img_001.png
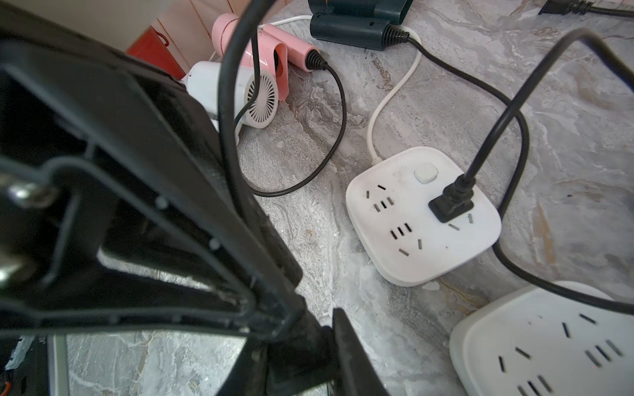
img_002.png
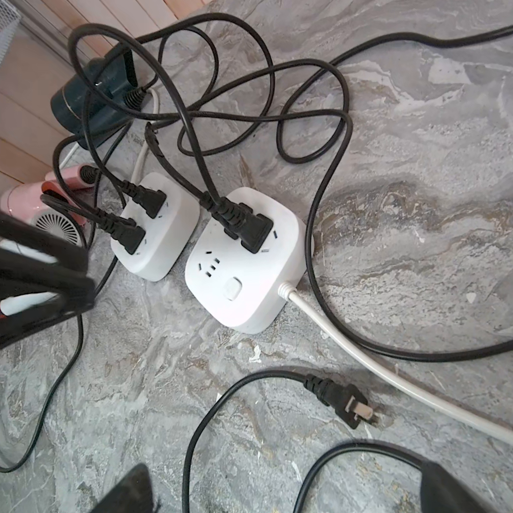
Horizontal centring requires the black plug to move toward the left.
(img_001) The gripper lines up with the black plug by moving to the right.
